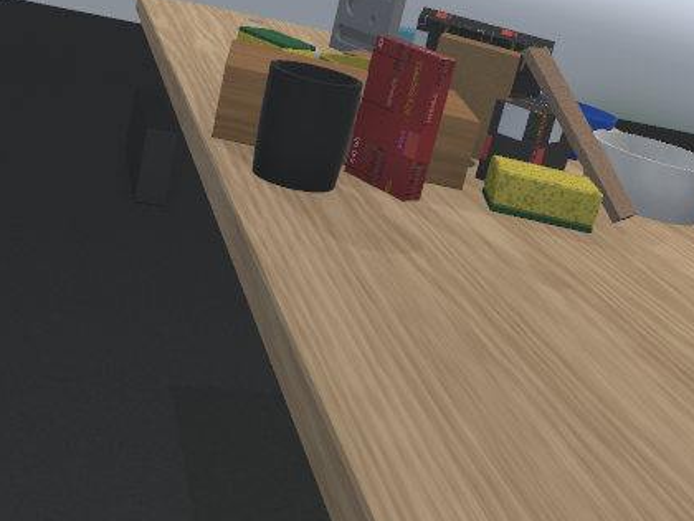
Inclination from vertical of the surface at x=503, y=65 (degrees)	0
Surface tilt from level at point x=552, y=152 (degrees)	90
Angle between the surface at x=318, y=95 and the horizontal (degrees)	90
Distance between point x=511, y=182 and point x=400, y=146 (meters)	0.11
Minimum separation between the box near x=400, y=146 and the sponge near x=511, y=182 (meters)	0.07
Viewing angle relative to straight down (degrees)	71
